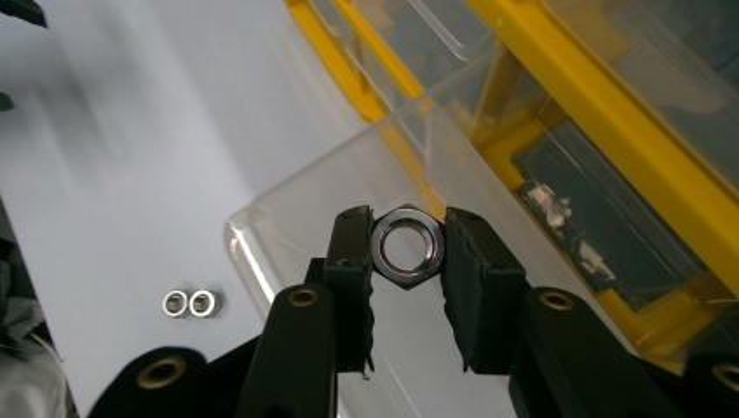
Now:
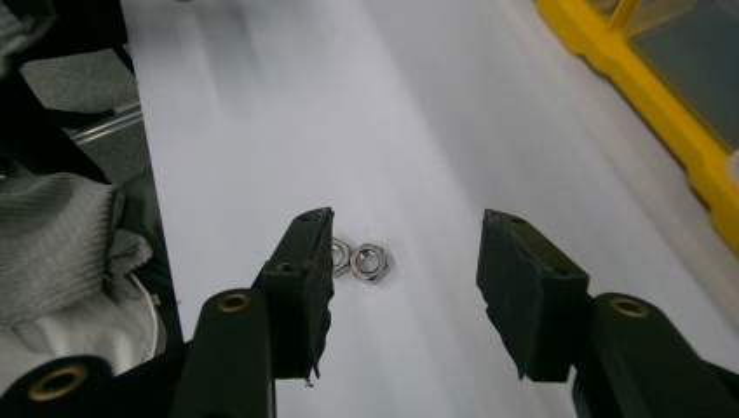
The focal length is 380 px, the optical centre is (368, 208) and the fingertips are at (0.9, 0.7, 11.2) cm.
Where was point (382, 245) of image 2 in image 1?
[216, 286]
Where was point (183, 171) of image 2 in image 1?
[50, 248]
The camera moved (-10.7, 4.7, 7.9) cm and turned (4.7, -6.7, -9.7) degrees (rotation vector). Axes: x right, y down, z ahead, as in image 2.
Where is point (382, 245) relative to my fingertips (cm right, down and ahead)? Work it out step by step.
Same point in image 1: (216, 286)
Lens distortion: small
Corrected for the turn = (216, 286) rotated by (-4.7, 6.7, 9.7) degrees = (250, 292)
Shift in x = 250 − 382 = -132 px
Pixels from centre = 250 − 368 = -118 px
Depth = (focal length × move right − pixels from centre × move ahead) ÷ shift = (380 × (-10.7) − (-118) × 7.9) ÷ (-132) = (-4066 − (-932.2)) ÷ (-132) = -3133.8 ÷ (-132) = 23.7 cm
Right of the camera = (x − centre x) × depth ÷ focal length = (382 − 368) × 23.7 ÷ 380 = 0.9 cm
Down from the camera = (y − centre y) × depth ÷ focal length = (245 − 208) × 23.7 ÷ 380 = 2.3 cm
From the fingertips = (right, down, depth) − fingertips = (0.9, 2.3, 23.7) − (0.9, 0.7, 11.2) = (0.0, 1.6, 12.5) cm
Between the fingers? no
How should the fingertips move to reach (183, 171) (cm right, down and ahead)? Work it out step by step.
Same point in image 1: (50, 248)
Lens distortion: small
Corrected for the turn = (50, 248) rotated by (-4.7, 6.7, 9.7) degrees = (113, 228)
Shift in x = 113 − 183 = -70 px
Pixels from centre = 113 − 368 = -255 px
Depth = (focal length × move right − pixels from centre × move ahead) ÷ shift = (380 × (-10.7) − (-255) × 7.9) ÷ (-70) = (-4066 − (-2014.5)) ÷ (-70) = -2051.5 ÷ (-70) = 29.3 cm
Right of the camera = (x − centre x) × depth ÷ focal length = (183 − 368) × 29.3 ÷ 380 = -14.3 cm
Down from the camera = (y − centre y) × depth ÷ focal length = (171 − 208) × 29.3 ÷ 380 = -2.9 cm
From the fingertips = (right, down, depth) − fingertips = (-14.3, -2.9, 29.3) − (0.9, 0.7, 11.2) = (-15.2, -3.6, 18.1) cm
Between the fingers? no
